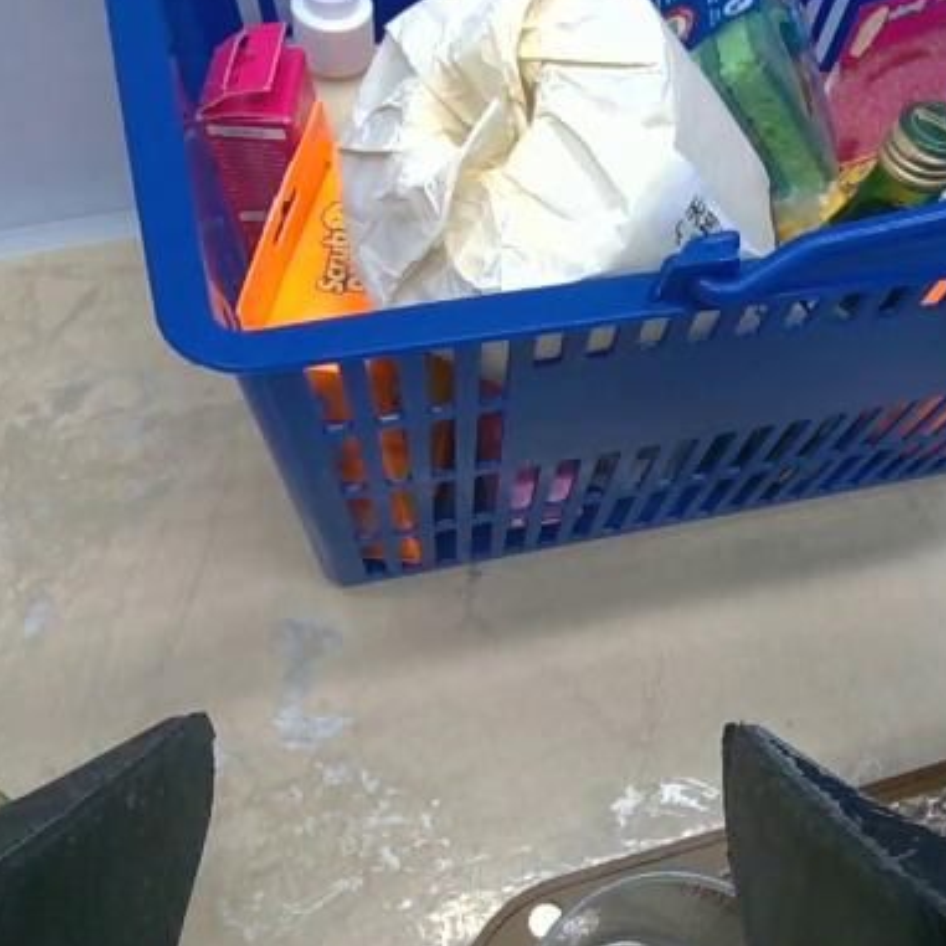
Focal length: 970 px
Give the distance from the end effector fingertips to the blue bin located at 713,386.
213 millimeters.
